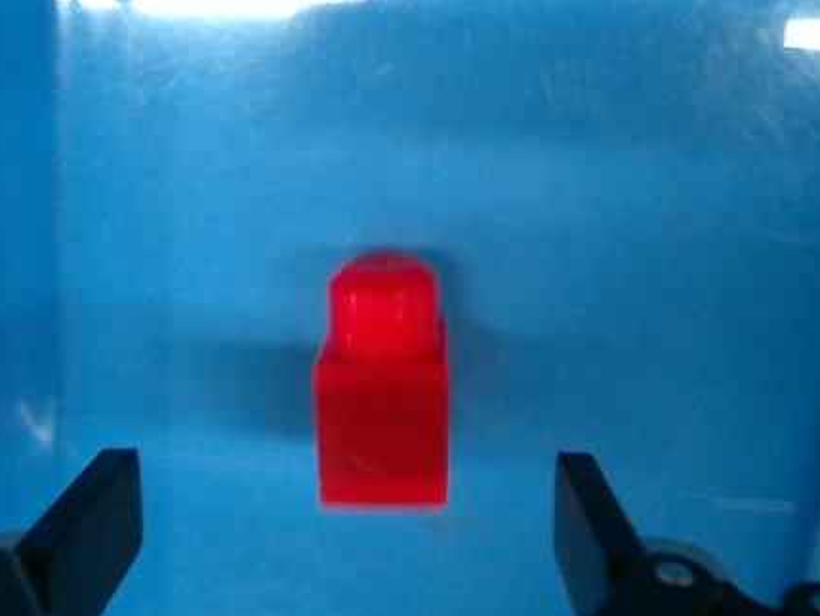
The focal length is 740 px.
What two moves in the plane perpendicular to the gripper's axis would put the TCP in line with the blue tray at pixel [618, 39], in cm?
In the tool frame, pointing the fingers straight at the blue tray at pixel [618, 39] calls for a shift of 6.4 centimeters to the right and 10.4 centimeters up.
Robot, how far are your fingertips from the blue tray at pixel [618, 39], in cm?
The fingertips are 12.4 centimeters from the blue tray at pixel [618, 39].
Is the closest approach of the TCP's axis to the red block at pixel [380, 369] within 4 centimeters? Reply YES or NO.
YES
